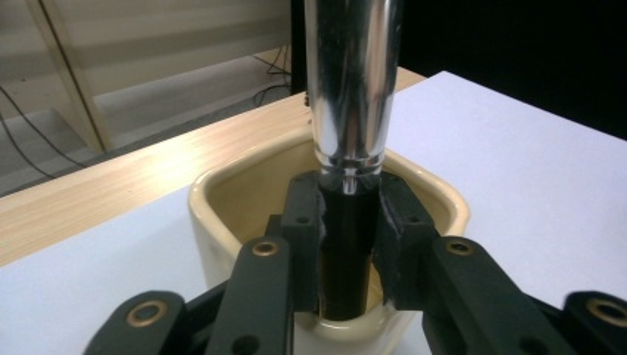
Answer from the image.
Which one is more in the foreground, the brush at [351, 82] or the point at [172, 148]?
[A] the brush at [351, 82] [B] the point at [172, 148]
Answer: A
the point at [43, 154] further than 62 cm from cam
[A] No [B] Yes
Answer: B
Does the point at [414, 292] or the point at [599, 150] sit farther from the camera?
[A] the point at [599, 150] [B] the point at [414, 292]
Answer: A
